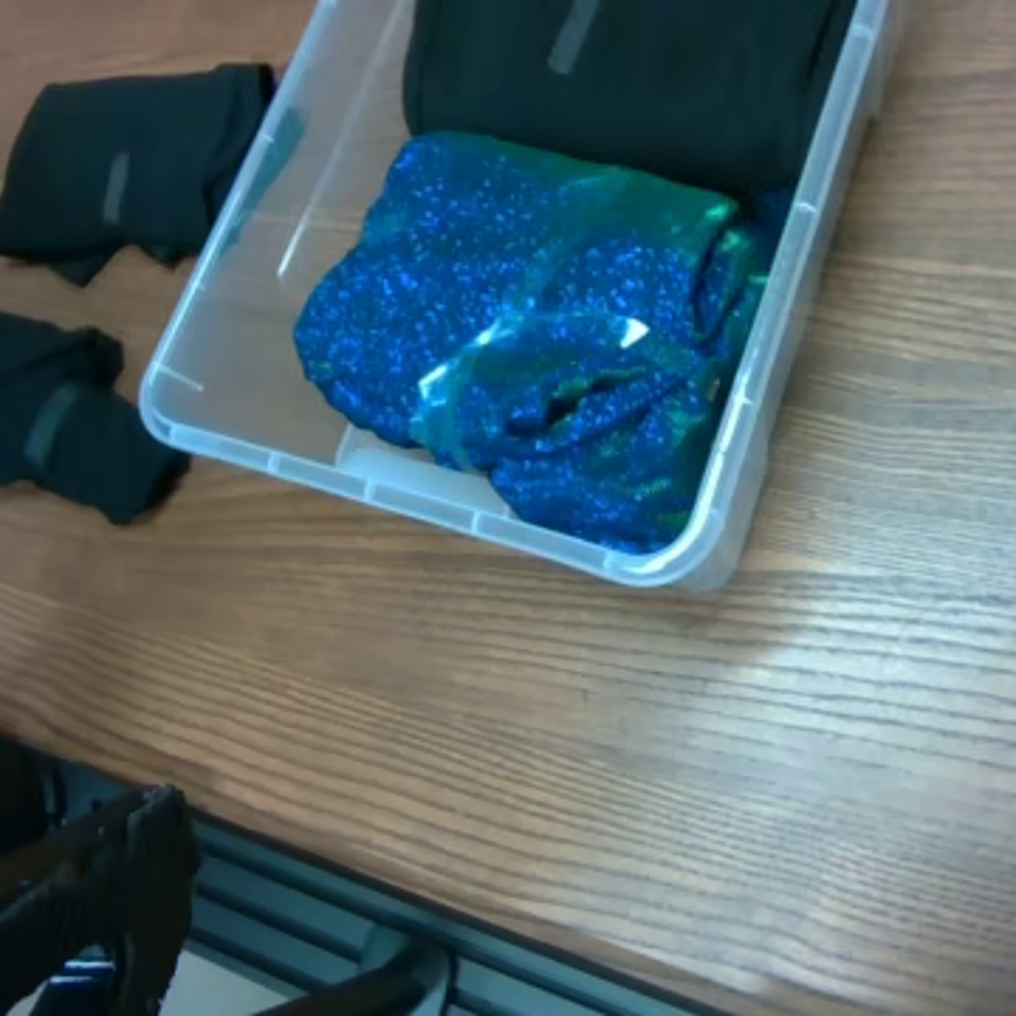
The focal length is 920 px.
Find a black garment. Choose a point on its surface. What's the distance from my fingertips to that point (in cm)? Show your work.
Where the fingertips would meet: pixel (616, 840), depth: about 9.5 cm
Black garment: pixel (134, 142), depth: about 61.9 cm
Forward = object depth - fingertip depth = 61.9 - 9.5 = 52.4 cm
Right of the fingertips: about -33.0 cm
Down from the fingertips: about -28.1 cm
Total distance = sqrt(forward^2 + right^2 + down^2) = sqrt(52.4^2 + (-33.0)^2 + (-28.1)^2) = 68.0 cm
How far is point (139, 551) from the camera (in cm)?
56.2
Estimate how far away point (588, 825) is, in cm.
43.6
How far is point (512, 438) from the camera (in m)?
0.377
